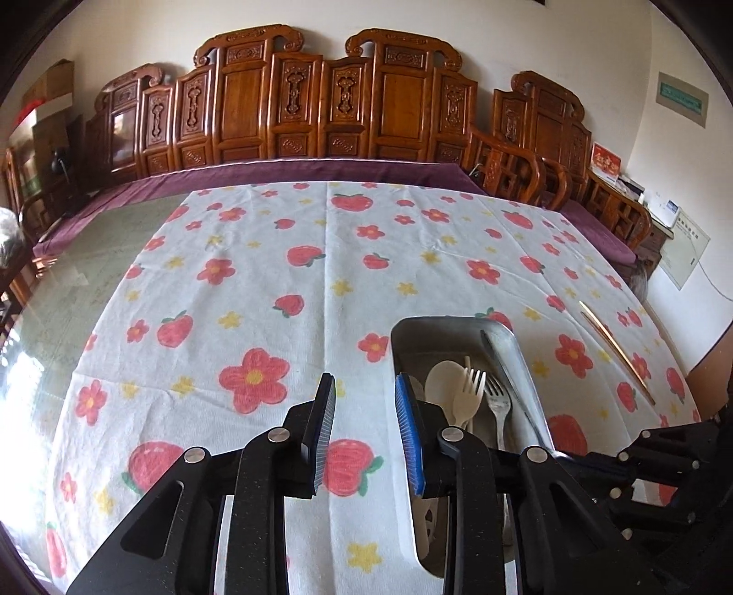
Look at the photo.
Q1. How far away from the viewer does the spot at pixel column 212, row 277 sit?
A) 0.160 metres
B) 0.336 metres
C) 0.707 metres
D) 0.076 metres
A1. B

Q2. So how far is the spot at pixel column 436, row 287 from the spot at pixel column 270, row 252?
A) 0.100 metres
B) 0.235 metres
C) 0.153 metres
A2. B

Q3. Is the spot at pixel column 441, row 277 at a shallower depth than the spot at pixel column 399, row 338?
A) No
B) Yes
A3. A

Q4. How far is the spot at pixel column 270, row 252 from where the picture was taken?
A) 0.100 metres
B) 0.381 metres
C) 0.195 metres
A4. B

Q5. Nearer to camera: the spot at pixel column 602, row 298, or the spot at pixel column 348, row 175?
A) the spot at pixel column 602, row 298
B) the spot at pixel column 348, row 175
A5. A

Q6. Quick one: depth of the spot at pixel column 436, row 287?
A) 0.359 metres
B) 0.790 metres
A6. A

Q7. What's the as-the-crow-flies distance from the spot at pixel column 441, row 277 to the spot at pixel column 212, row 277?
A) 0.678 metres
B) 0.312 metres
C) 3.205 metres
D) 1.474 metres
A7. B

